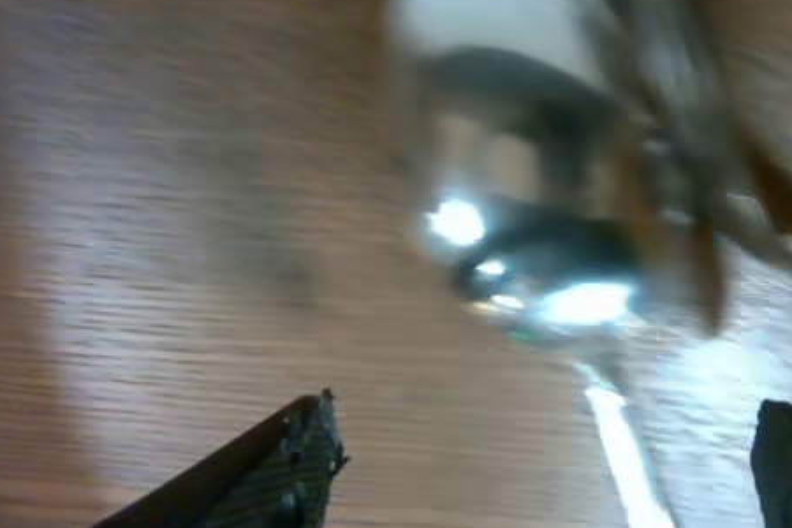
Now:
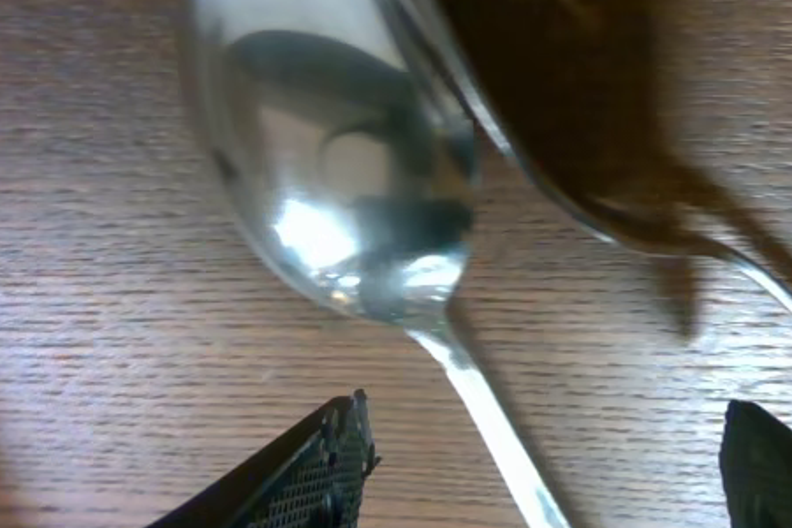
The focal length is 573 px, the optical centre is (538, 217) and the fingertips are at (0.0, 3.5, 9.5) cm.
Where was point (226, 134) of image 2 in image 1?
[408, 136]
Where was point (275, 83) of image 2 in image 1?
[464, 94]
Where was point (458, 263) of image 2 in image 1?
[625, 290]
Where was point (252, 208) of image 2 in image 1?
[419, 204]
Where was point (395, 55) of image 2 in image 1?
[589, 76]
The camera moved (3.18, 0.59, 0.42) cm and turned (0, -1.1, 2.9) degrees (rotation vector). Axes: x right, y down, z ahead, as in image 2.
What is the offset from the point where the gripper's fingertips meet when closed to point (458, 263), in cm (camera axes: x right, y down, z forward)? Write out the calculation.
Match in image 1: (625, 290)
Lens distortion: small
Corrected for the turn = (625, 290) rotated by (0, 1.1, -2.9) degrees = (640, 285)
Shift in x = 640 - 458 = 182 px
Pixels from centre = 640 - 538 = 102 px
Depth = (focal length · move right - pixels from centre · move ahead) / shift = (573 · 3.18 - 102 · 0.42) / 182 = (1822.14 - 42.84) / 182 = 1779.3 / 182 = 9.8 cm
Right of the camera = (x - centre x) · depth / focal length = (458 - 538) · 9.8 / 573 = -1.4 cm
Down from the camera = (y - centre y) · depth / focal length = (263 - 217) · 9.8 / 573 = 0.8 cm
From the fingertips = (right, down, depth) - fingertips = (-1.4, 0.8, 9.8) - (0.0, 3.5, 9.5) = (-1.4, -2.7, 0.3) cm
Would closing now pinch that exact spot? no
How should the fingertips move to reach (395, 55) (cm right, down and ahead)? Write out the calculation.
Match in image 1: (589, 76)
Lens distortion: small
Corrected for the turn = (589, 76) rotated by (0, 1.1, -2.9) degrees = (593, 73)
Shift in x = 593 - 395 = 198 px
Pixels from centre = 593 - 538 = 55 px
Depth = (focal length · move right - pixels from centre · move ahead) / shift = (573 · 3.18 - 55 · 0.42) / 198 = (1822.14 - 23.1) / 198 = 1799.04 / 198 = 9.1 cm
Right of the camera = (x - centre x) · depth / focal length = (395 - 538) · 9.1 / 573 = -2.3 cm
Down from the camera = (y - centre y) · depth / focal length = (55 - 217) · 9.1 / 573 = -2.6 cm
From the fingertips = (right, down, depth) - fingertips = (-2.3, -2.6, 9.1) - (0.0, 3.5, 9.5) = (-2.3, -6.1, -0.4) cm
Would closing now pinch that exact spot? no
